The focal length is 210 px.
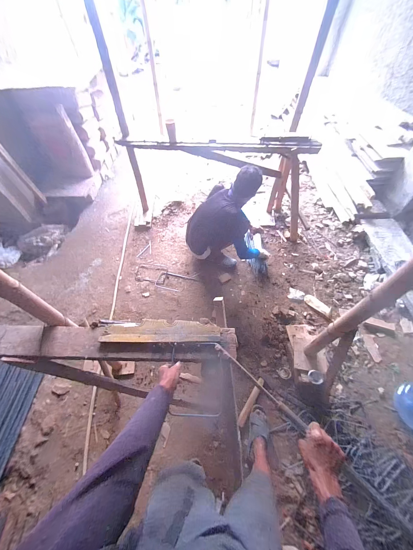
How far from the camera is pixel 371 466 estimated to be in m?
1.17

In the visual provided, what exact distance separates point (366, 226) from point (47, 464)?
129.14 inches

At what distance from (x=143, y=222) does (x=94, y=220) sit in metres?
0.61

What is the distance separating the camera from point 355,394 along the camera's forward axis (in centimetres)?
139.4

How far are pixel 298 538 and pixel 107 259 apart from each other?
2319 mm

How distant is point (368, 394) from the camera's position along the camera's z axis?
4.581 feet

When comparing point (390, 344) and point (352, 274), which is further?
point (352, 274)

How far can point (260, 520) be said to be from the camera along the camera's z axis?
0.56m

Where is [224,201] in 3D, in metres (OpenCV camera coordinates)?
(0.153, -0.618, 1.763)

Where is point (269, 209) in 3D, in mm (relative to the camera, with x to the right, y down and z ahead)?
(726, -754, 2437)

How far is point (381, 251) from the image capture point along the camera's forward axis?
81.21 inches

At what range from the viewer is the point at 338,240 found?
224.7 centimetres

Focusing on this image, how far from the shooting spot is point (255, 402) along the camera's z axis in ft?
4.42

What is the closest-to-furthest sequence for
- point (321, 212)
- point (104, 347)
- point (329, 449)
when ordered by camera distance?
point (329, 449), point (104, 347), point (321, 212)

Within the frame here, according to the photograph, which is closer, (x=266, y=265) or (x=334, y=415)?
(x=334, y=415)

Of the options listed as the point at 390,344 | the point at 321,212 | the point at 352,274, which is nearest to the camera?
the point at 390,344

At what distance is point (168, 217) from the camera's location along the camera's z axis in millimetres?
2427

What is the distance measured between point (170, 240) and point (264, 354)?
1376 mm

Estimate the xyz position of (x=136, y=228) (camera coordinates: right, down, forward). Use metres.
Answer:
(-0.760, -0.503, 2.284)

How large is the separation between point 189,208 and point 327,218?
1.62 metres

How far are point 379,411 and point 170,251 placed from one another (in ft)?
6.45

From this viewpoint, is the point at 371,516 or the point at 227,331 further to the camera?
the point at 371,516

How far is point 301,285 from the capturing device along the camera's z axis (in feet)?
6.18
